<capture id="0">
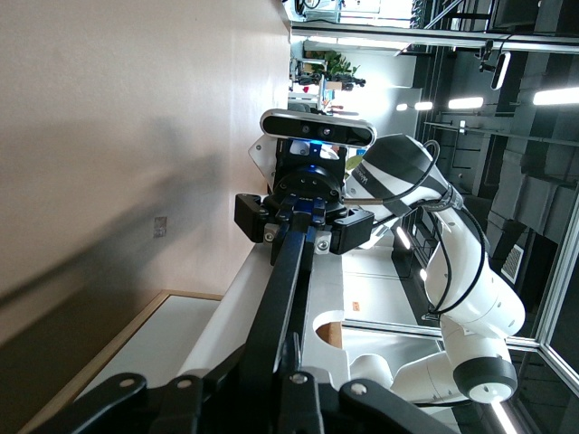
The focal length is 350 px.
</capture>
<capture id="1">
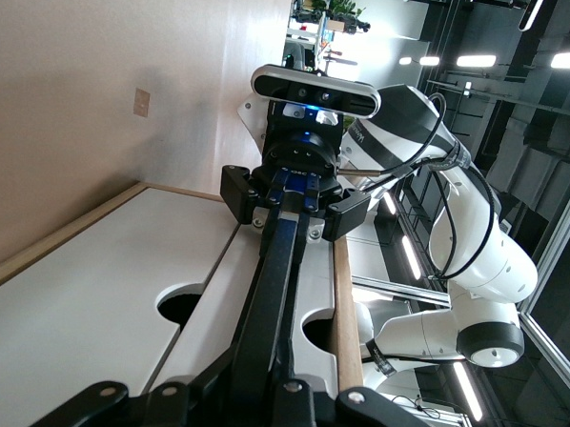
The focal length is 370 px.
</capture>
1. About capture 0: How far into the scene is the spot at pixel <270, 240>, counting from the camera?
29.1 centimeters
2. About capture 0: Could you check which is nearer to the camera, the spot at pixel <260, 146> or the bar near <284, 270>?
the bar near <284, 270>
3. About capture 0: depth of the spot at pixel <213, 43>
50.6 centimeters
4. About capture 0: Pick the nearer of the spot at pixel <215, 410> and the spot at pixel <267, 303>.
the spot at pixel <215, 410>
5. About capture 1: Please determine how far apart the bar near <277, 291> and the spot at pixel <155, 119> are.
28.4 centimeters
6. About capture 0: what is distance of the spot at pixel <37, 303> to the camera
22.8 centimeters
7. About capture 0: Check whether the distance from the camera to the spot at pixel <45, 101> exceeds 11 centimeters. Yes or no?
yes
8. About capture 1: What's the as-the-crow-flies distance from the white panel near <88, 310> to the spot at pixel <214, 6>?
44.9 centimeters
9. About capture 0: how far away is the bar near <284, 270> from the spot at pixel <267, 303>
3.1 centimeters
